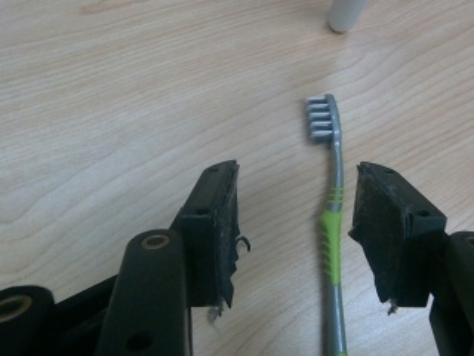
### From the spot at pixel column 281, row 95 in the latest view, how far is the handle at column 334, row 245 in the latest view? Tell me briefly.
They're about 9.2 cm apart.

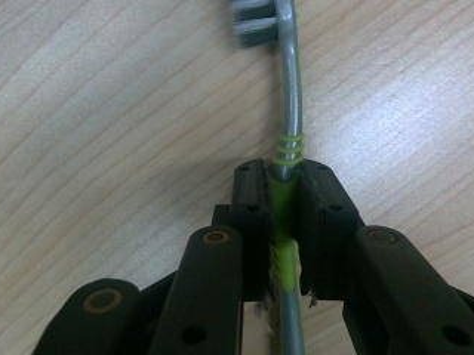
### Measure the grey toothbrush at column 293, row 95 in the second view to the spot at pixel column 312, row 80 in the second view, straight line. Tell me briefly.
About 1.3 cm.

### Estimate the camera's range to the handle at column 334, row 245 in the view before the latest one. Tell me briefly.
16.2 cm.

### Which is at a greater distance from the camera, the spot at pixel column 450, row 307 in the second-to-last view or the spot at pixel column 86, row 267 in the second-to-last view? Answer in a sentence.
The spot at pixel column 86, row 267 in the second-to-last view is the farther one.

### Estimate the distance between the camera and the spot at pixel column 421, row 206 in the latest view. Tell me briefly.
It's 11.1 cm away.

